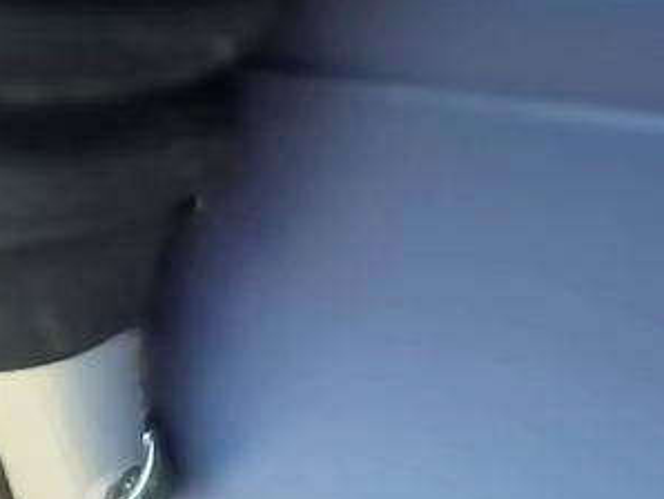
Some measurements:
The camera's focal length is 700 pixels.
How much distance separates the camera from pixel 293,232?

Estimated at 8 centimeters.

Estimate the real-world distance between pixel 399,292 and pixel 649,471.

That's roughly 3 centimeters.

For this image, determine the depth of pixel 116,259.

About 8 centimeters from the camera.

Need depth of pixel 186,23 from the camera.

Estimated at 6 centimeters.

